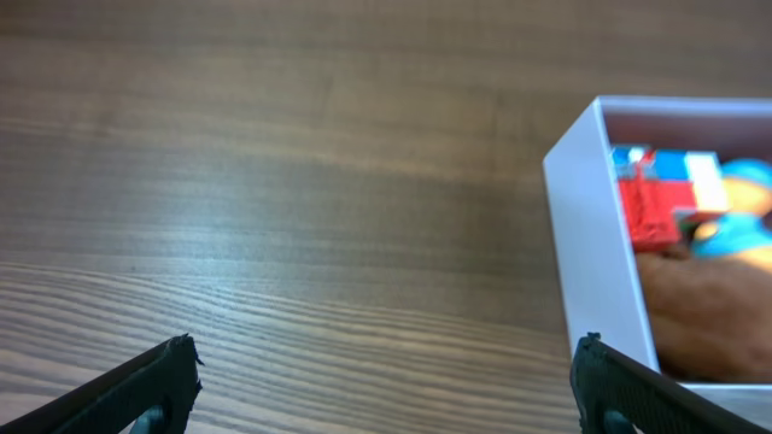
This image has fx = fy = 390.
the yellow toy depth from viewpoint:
30.0 cm
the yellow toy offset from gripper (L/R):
26.8 cm to the right
